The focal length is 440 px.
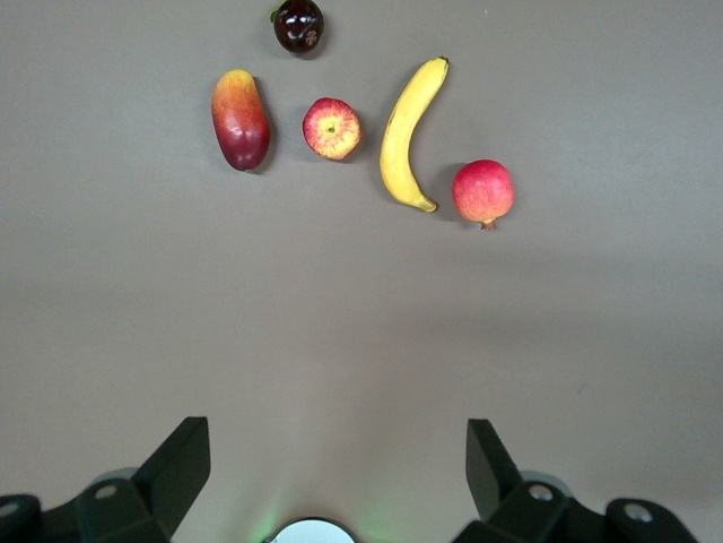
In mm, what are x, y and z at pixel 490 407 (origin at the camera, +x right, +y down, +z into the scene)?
(190, 199, 661)

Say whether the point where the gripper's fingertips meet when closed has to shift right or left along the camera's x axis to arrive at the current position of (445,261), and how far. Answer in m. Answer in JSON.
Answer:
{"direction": "right", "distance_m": 0.124}

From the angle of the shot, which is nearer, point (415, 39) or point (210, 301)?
point (415, 39)

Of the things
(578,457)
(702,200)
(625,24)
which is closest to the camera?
(625,24)

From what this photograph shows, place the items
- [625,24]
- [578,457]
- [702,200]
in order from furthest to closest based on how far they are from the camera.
[578,457]
[702,200]
[625,24]

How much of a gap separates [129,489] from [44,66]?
26.74 inches

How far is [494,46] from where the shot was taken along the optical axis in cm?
56.1

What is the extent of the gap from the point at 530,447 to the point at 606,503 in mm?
162

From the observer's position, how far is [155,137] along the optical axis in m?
0.591

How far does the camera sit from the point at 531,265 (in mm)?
616

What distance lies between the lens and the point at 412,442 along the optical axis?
26.64 inches

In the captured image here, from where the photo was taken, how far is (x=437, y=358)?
64.7 centimetres

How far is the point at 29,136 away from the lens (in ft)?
1.945

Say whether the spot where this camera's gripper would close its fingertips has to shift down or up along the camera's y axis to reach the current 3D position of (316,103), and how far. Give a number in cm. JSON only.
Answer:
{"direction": "up", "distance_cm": 27.0}

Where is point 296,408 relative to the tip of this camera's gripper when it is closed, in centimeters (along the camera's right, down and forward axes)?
(-9.5, 14.1, 50.5)

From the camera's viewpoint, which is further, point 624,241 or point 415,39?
point 624,241

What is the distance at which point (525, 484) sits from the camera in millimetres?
110

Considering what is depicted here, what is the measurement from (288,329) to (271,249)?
0.395 ft

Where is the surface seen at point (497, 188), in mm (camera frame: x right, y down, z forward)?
(160, -106, 529)

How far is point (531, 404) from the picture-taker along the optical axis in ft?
2.159

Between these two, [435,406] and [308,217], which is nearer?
[308,217]

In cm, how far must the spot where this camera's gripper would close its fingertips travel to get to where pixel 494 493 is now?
6.4

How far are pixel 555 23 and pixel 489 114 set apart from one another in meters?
0.136

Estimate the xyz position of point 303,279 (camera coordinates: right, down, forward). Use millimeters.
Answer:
(-89, 5, 628)

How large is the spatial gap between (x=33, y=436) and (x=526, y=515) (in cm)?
83.8

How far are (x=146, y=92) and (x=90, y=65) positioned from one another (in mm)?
78

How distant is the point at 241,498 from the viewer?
0.703m
